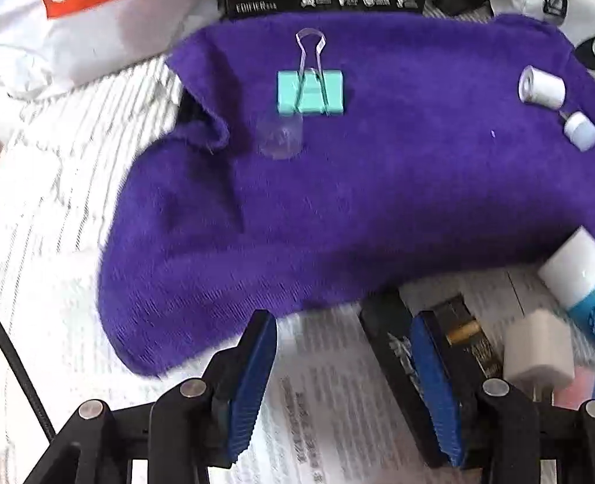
### I'm trying to tell which is farther from the camera, the pale cube at pixel 538,348 or the spot at 64,40.
The spot at 64,40

### Camera-to-white roll at pixel 541,88 range? I need it in cm.
20.8 centimeters

### Along the viewing direction, how far away is the white cap at pixel 580,130? I need it in cm.
19.1 centimeters

### The purple towel at pixel 378,174 vs the spot at 196,36: is the first one nearer the camera?
Yes

### Depth reading at the spot at 495,260? I need it in cm.
15.7 centimeters

### How far is the spot at 64,40 to the purple towel at pixel 378,174? I need it in cm.
27.3 centimeters

### What's farther from the viewpoint: the spot at 88,366 or the mint binder clip at pixel 312,92?
The mint binder clip at pixel 312,92

